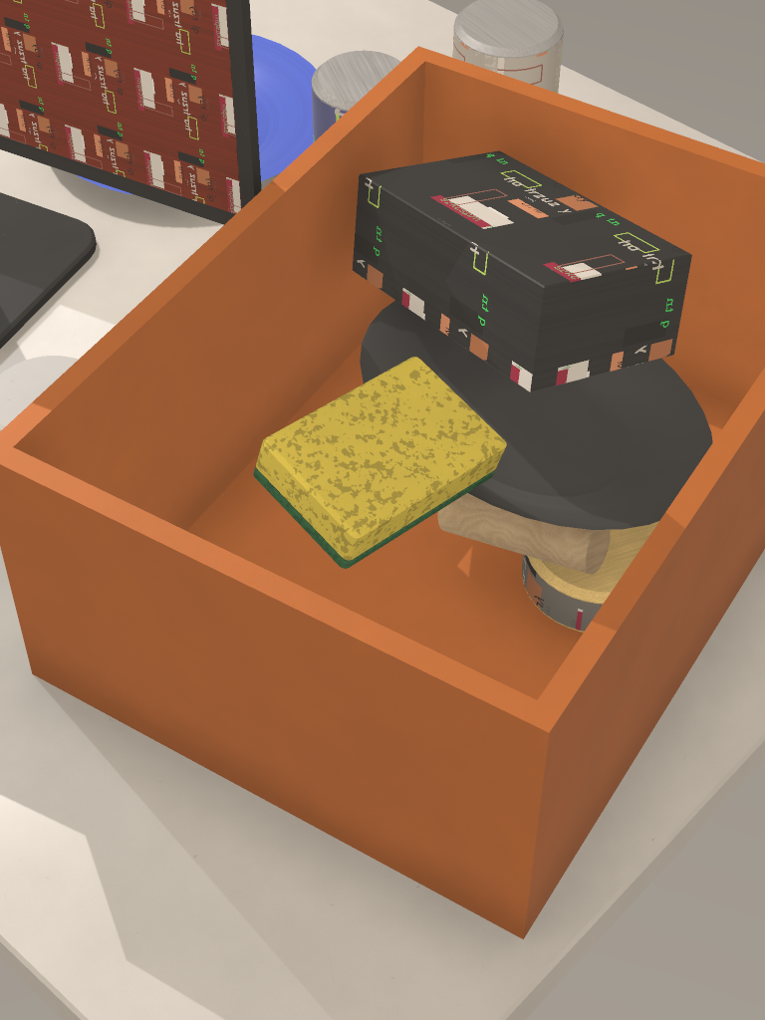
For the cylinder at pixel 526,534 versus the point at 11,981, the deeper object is the point at 11,981.
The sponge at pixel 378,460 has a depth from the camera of 0.83 m.
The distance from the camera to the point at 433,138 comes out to 1.05 m.
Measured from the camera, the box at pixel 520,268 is 0.88 m away.
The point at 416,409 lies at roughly 0.86 m from the camera.
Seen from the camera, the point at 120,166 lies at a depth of 0.98 m.
